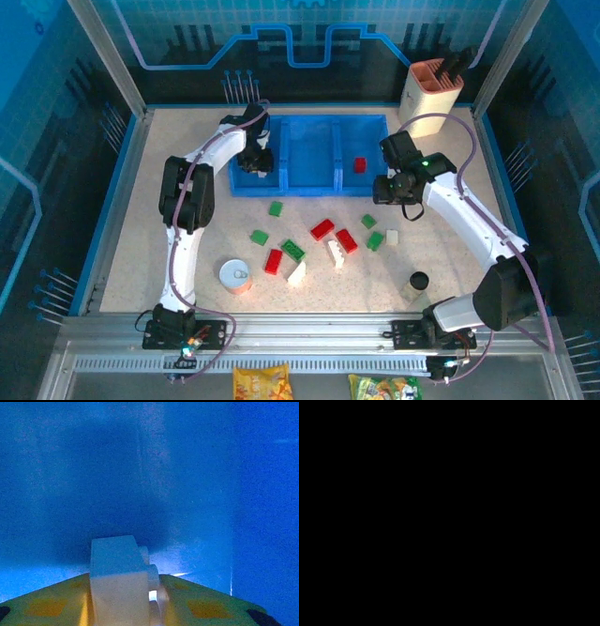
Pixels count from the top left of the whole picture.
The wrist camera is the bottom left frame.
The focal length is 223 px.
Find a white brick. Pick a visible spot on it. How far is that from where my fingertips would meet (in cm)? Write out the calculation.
Where the fingertips would meet: at (127, 585), depth ~ 9.3 cm
White brick: at (116, 587), depth ~ 7.1 cm
Ahead = object depth - fingertip depth = 7.1 - 9.3 = -2.2 cm
Right of the fingertips ~ -0.4 cm
Down from the fingertips ~ -0.8 cm
Distance = sqrt(ahead**2 + right**2 + down**2) = sqrt((-2.2)**2 + (-0.4)**2 + (-0.8)**2) = 2.4 cm
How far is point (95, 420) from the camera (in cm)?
8.9
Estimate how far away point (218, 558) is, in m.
0.109
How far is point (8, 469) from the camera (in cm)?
9.0
